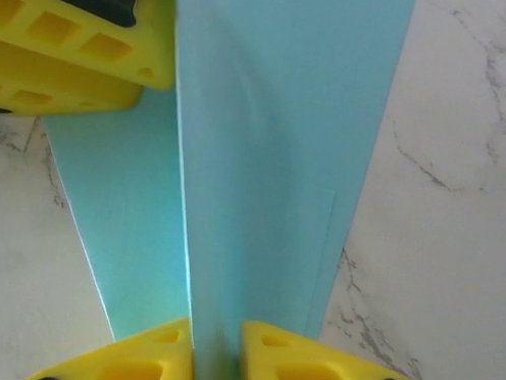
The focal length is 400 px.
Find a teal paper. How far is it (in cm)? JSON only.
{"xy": [115, 157], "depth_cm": 11.4}
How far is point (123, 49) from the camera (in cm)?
8.6
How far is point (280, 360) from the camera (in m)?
0.071
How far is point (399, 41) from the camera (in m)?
0.139
